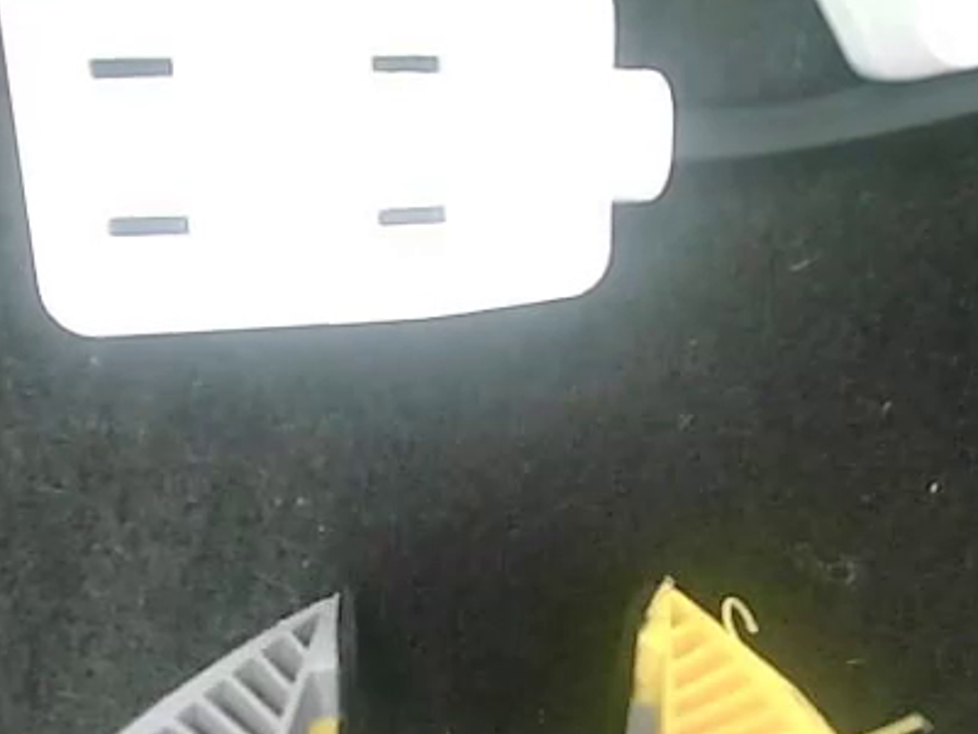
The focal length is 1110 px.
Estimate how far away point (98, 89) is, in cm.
8.5
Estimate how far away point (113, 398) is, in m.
0.11
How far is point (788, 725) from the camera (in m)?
0.10
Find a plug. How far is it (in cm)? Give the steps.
Location: (271, 132)
Edge pixels: (17, 143), (672, 111)
Size in pixels = sqrt((672 - 17)**2 + (143 - 111)**2) = 656 px
Real size ~ 5.5 cm
Depth = focal length * real size / size in pixels = 1110 * 5.5 / 656 = 9.3 cm
